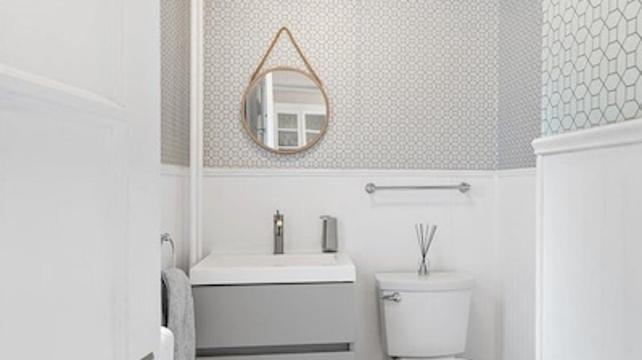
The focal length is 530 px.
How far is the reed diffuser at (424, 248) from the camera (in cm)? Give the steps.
Endpoints: (426, 223), (426, 275)
True span: about 25.8 cm
Span in the image = 275 - 223 = 52 px
Distance = focal length * true span / span in the image = 530 * 25.8 / 52 = 263.0 cm
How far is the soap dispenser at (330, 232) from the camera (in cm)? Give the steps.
Endpoints: (329, 215), (330, 253)
True span: about 18.0 cm
Span in the image = sqrt((330 - 329)^2 + (253 - 215)^2) = 38 px
Distance = focal length * true span / span in the image = 530 * 18.0 / 38 = 251.1 cm
